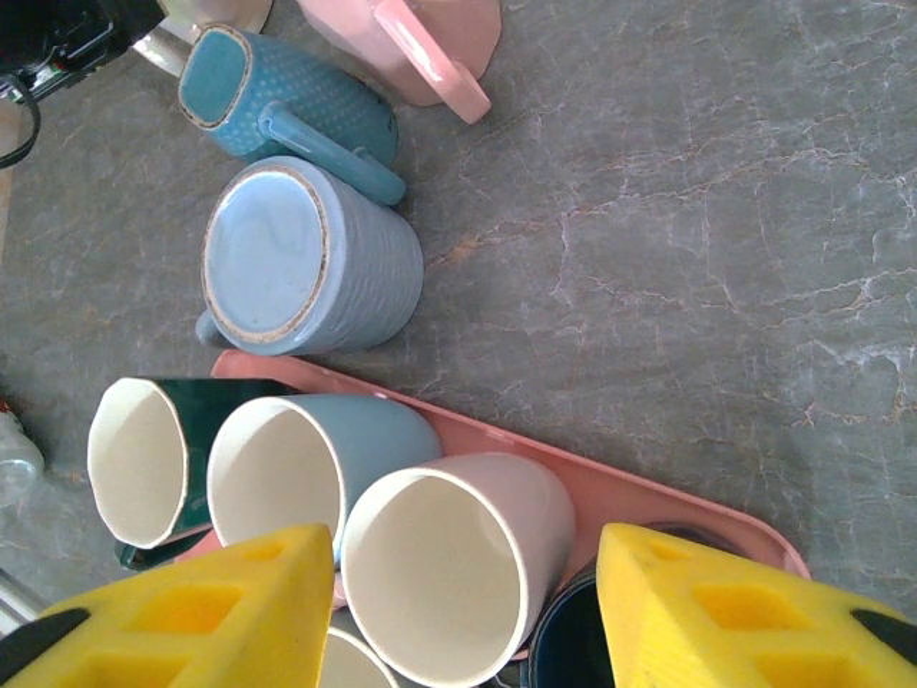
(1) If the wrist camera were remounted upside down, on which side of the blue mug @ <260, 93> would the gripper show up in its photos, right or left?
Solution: Left
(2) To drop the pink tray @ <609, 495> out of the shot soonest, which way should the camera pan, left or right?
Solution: Left
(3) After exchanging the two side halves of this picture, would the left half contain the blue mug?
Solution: No
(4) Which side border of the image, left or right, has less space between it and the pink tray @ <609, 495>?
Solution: Right
